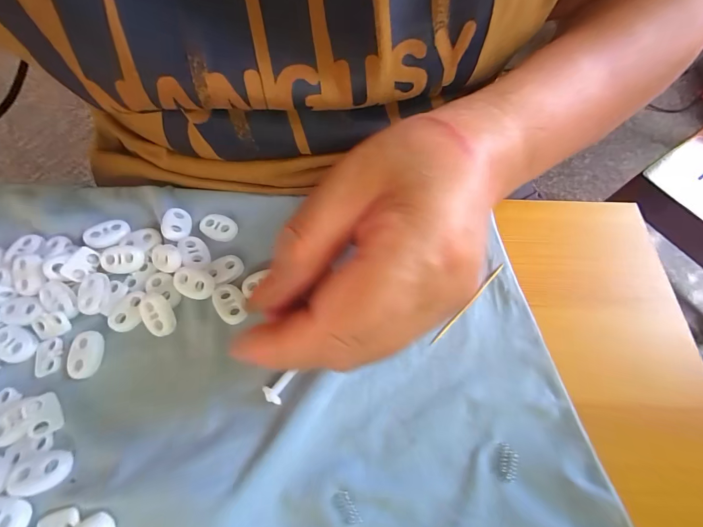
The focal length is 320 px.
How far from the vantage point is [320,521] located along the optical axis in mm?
131

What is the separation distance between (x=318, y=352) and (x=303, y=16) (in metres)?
0.14

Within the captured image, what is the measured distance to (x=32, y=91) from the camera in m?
0.99

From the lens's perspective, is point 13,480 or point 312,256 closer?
point 312,256

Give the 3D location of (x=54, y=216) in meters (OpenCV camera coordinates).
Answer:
(-0.176, -0.028, 0.187)

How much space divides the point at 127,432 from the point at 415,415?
0.13 m

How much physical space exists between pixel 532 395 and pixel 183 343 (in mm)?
173

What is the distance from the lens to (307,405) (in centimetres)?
14.5

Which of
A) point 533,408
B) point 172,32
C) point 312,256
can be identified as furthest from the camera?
point 533,408

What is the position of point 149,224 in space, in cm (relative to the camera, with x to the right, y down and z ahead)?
(-12.2, -2.4, 19.1)

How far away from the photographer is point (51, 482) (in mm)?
132

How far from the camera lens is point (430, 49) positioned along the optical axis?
5.74 inches

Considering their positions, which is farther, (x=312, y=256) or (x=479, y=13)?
(x=479, y=13)

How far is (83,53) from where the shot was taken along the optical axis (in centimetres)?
12.7

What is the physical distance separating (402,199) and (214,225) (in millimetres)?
131

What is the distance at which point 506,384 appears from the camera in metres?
0.15

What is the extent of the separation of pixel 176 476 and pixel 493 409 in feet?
0.47

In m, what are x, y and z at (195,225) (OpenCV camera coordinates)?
(-0.092, -0.022, 0.187)

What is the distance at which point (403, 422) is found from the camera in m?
0.15

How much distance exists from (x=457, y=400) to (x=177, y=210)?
182 millimetres

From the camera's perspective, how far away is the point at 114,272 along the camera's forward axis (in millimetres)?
172

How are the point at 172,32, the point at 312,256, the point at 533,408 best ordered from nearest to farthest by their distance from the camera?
the point at 312,256 → the point at 172,32 → the point at 533,408
